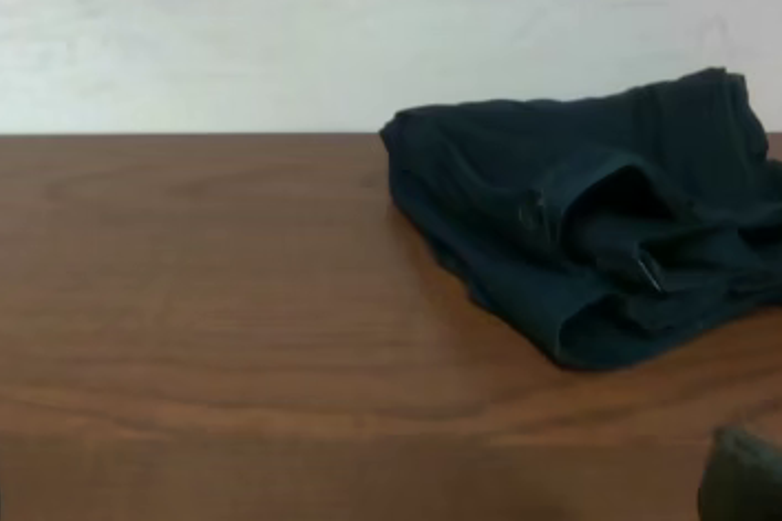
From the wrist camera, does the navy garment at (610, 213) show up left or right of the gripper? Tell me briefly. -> Right, no doubt.
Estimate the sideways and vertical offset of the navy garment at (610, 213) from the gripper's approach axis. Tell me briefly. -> Shift 14 centimetres to the right and 8 centimetres down.
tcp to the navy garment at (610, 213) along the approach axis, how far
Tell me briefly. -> Still 28 centimetres.
